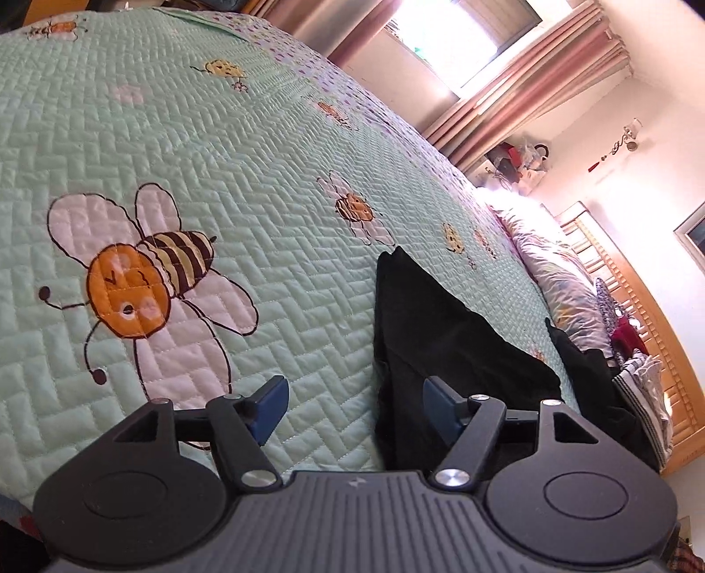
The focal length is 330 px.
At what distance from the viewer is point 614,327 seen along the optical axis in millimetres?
991

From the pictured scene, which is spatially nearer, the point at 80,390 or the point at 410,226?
the point at 80,390

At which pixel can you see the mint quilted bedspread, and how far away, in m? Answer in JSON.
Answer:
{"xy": [263, 199], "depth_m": 0.315}

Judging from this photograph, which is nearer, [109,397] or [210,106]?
[109,397]

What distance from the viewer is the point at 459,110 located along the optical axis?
2.230m

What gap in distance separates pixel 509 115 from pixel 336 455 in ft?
9.475

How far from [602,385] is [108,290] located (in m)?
1.099

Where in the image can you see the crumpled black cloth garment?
[444,348]

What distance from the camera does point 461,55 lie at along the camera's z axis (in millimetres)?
2290

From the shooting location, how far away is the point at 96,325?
0.138 meters

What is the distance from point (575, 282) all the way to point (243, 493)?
1.487 m

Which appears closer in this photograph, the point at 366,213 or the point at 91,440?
the point at 91,440

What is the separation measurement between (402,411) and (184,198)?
0.252 m

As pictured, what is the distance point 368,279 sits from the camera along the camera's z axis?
363mm

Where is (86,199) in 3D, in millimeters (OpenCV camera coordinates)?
(-194, -75, 168)

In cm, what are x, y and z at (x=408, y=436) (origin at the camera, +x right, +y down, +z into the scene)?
(4.1, 10.3, 24.1)

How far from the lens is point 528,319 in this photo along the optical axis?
0.839 m

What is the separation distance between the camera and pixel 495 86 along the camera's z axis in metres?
2.049

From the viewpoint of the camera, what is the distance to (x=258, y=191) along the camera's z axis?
31.9 cm
